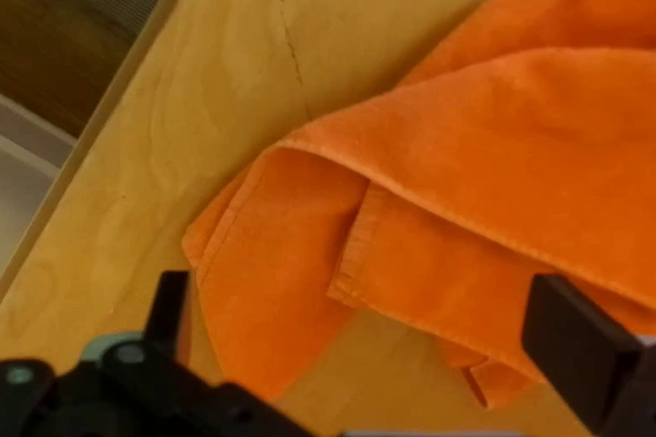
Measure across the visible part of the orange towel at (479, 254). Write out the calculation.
Actual span: about 26.1 cm
Edge pixels: (479, 9), (479, 395)
Apparent span = 395 - 9 = 386 px
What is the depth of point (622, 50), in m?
0.32
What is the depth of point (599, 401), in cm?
12.8
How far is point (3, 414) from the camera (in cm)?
9.7
